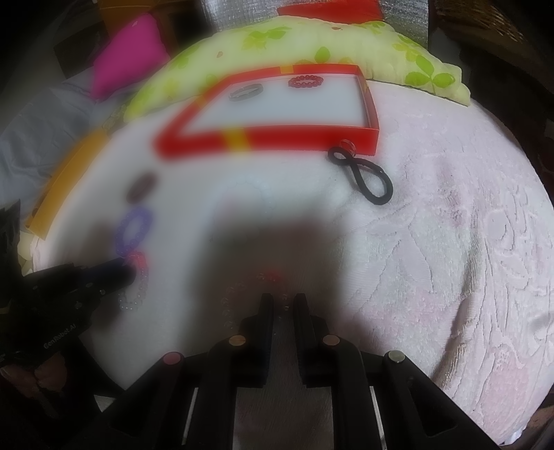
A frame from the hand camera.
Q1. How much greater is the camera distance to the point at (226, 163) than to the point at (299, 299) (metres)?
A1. Around 0.094 m.

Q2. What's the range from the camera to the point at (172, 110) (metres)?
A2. Around 0.373 m.

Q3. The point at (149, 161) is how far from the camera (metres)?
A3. Around 0.259 m.

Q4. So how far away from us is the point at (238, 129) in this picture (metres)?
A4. Around 0.183 m.

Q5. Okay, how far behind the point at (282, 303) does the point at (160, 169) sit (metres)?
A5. Around 0.108 m.

